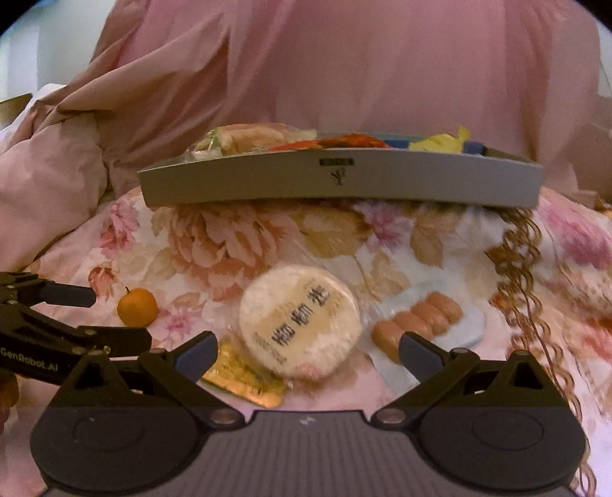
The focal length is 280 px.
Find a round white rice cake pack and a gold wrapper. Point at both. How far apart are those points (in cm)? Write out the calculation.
Round white rice cake pack: pixel (300, 320), depth ≈ 16.0 cm
Gold wrapper: pixel (230, 373), depth ≈ 16.0 cm
Offset across the image ≈ 5.6 cm
Depth offset = 16.0 - 16.0 = 0.0 cm
Straight-line distance = √(offset across the image² + depth offset²) = √(5.6² + 0.0²) = 5.6 cm
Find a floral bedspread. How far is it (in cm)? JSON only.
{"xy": [536, 271], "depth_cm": 18.2}
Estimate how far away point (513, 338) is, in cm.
15.8
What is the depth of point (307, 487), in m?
0.037
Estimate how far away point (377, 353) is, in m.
0.167
